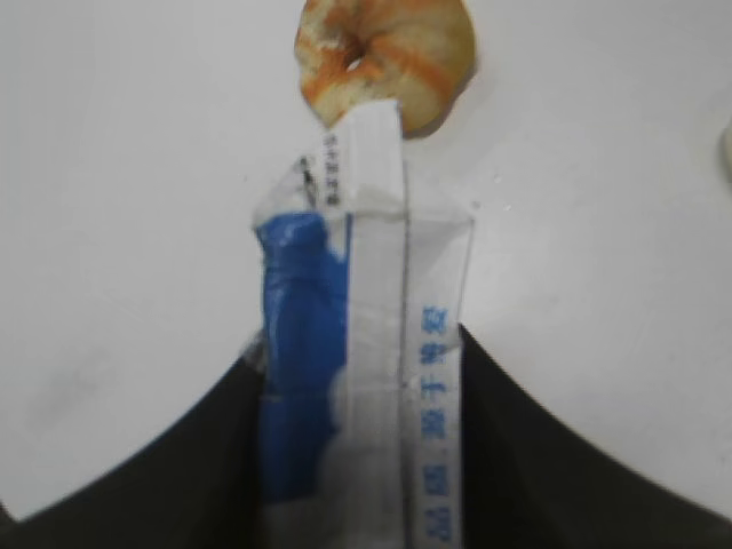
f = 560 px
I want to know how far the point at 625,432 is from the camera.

273 mm

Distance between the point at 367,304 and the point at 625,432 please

239 mm

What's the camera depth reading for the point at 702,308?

276 mm

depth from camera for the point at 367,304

84 mm

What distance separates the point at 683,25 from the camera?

306 mm

